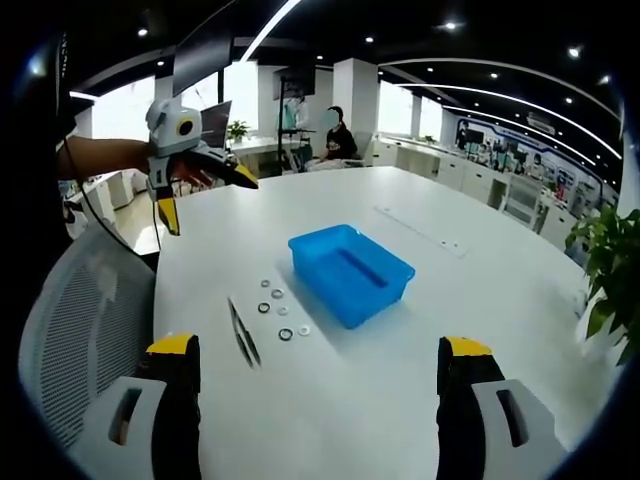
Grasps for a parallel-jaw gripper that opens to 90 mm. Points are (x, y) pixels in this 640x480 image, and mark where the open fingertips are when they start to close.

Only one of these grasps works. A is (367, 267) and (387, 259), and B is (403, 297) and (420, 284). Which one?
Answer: A

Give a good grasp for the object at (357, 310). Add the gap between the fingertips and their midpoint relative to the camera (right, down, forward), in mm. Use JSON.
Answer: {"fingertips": [[306, 300], [327, 273]], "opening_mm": 62, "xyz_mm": [-7, 59, 290]}

